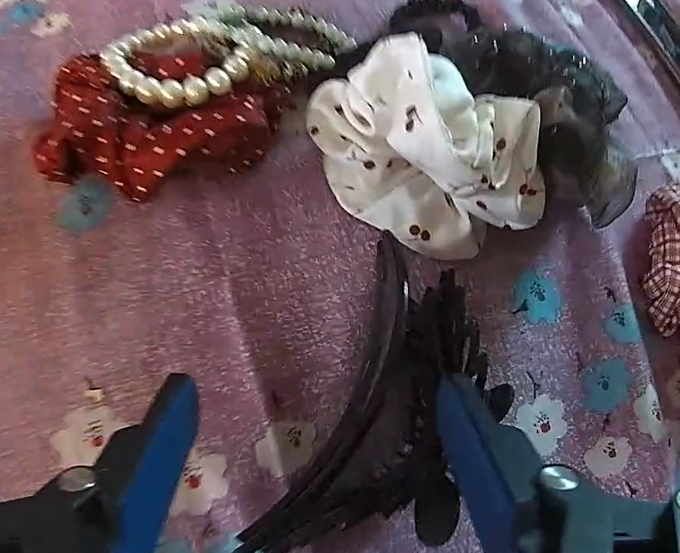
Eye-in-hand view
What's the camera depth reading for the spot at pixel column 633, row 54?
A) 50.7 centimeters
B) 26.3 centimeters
B
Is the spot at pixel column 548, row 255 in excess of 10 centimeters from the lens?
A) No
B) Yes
B
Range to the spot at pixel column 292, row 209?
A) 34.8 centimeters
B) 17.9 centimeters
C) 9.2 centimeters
B
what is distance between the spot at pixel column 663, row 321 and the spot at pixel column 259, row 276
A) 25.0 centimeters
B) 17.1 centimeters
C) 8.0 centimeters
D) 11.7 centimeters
B
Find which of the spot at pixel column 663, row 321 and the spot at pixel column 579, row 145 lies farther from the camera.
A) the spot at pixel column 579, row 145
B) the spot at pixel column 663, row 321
B
